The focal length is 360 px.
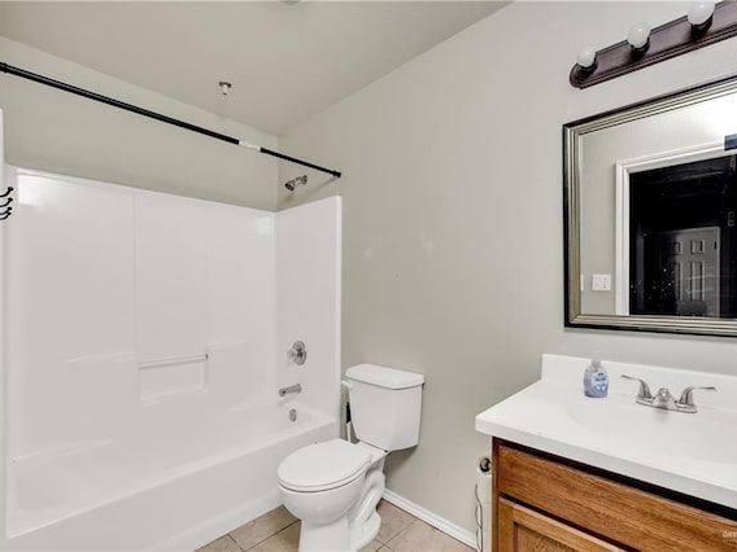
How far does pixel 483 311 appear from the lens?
1629 mm

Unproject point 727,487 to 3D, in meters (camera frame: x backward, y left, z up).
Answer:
(-0.68, -0.70, -0.41)

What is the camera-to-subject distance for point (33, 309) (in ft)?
6.11

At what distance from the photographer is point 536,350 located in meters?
1.46

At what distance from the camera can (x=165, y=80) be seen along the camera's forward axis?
2.21 m

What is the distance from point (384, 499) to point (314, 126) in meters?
2.43

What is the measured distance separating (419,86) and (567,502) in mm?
1891

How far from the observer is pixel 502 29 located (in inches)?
62.2

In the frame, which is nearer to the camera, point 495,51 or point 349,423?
point 495,51

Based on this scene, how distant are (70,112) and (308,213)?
1404 mm

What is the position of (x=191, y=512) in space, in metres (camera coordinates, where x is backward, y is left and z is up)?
(-1.69, 0.81, -1.09)

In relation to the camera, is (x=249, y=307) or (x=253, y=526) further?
(x=249, y=307)

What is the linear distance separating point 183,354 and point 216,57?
1.75 metres

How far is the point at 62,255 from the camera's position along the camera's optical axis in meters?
1.95

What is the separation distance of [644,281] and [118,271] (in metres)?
2.54

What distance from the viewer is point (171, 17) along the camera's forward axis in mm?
1688

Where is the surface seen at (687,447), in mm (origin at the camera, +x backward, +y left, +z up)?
(-950, -868, -468)

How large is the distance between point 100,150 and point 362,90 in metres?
1.59

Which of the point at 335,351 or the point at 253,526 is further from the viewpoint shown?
the point at 335,351

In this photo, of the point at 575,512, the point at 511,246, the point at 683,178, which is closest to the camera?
the point at 575,512

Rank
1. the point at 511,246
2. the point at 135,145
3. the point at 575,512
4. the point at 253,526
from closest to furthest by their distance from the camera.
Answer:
the point at 575,512, the point at 511,246, the point at 253,526, the point at 135,145

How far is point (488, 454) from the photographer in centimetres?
160

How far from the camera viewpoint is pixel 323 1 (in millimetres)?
1567
